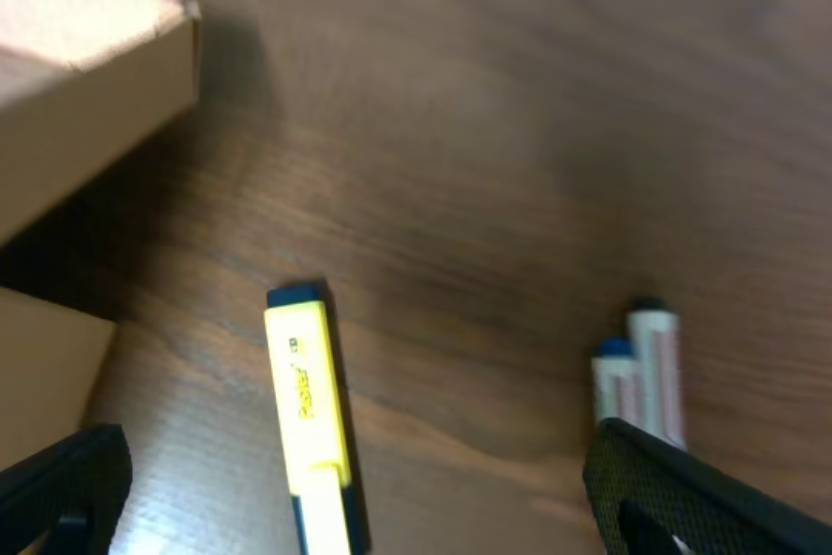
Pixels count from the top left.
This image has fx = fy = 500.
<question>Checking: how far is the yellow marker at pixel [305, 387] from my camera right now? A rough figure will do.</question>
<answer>21 cm.</answer>
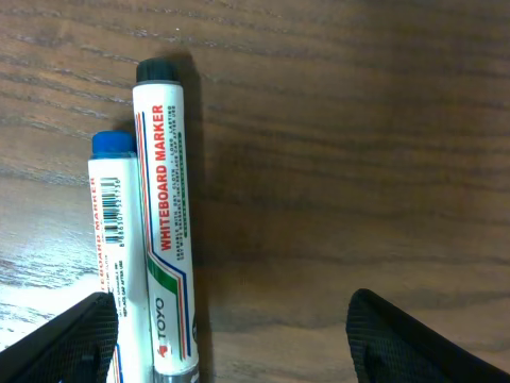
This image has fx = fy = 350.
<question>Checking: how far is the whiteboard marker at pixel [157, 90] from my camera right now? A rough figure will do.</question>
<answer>11 cm.</answer>
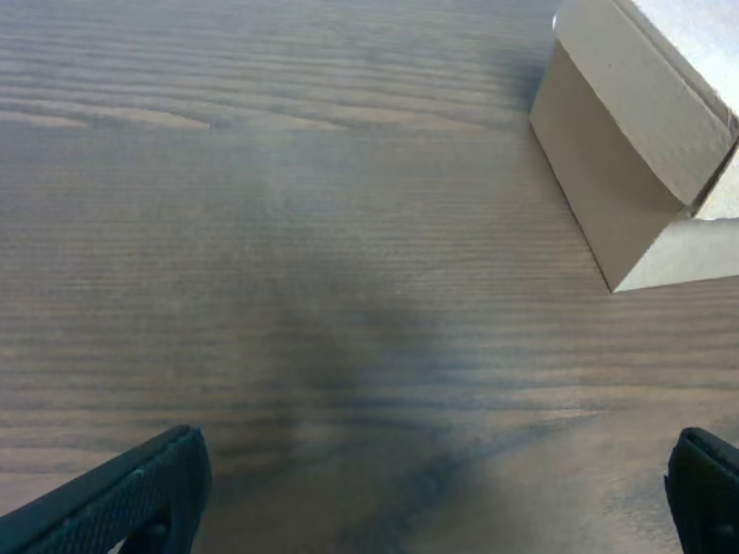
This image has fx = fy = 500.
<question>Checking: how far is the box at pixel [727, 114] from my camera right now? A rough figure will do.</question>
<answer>17 cm.</answer>
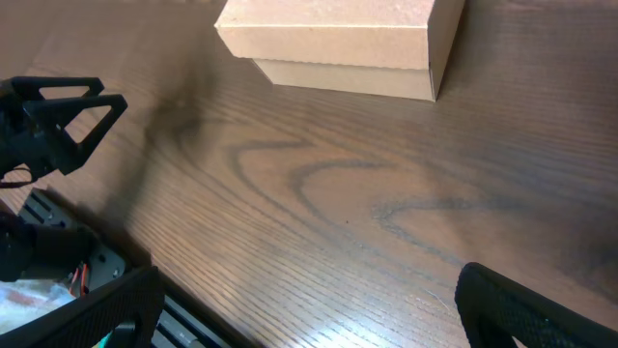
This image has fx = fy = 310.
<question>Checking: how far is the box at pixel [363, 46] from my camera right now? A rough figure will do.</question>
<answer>24 cm.</answer>
